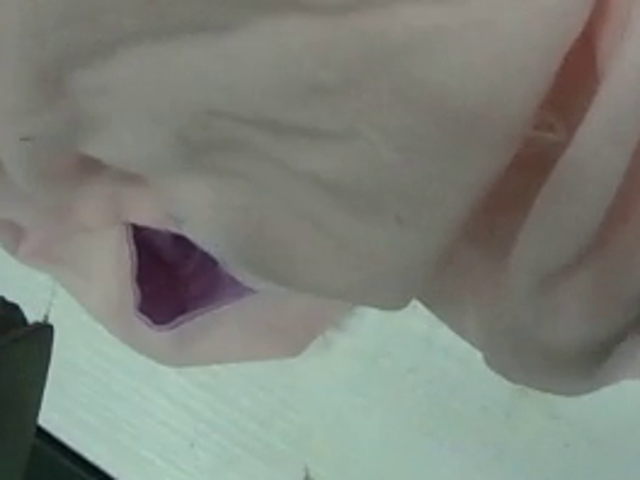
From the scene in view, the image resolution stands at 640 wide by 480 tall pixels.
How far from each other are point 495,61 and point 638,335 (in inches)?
1.65

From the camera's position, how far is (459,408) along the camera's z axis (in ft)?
0.948

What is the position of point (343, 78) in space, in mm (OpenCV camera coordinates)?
(3, -19, 126)

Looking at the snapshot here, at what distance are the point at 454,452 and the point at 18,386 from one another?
0.175 m

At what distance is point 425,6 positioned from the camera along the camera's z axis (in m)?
0.118

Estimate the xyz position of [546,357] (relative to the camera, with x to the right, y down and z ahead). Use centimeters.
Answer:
(3.0, 1.5, 13.7)

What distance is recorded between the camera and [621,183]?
122mm

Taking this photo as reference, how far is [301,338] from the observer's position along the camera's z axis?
0.964 ft

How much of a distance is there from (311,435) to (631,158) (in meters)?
0.199

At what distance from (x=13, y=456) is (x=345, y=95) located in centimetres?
6.3

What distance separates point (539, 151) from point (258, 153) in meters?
0.036

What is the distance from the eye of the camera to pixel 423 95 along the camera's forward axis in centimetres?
12.3

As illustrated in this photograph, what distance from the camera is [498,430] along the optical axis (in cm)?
28.7

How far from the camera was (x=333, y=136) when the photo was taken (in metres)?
0.131

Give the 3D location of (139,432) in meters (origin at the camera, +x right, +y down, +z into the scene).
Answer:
(-0.054, 0.057, 0.321)

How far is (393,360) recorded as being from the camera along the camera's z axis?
11.48 inches

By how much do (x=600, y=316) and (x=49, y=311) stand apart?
22.3 centimetres

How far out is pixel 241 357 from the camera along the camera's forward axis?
0.295 meters
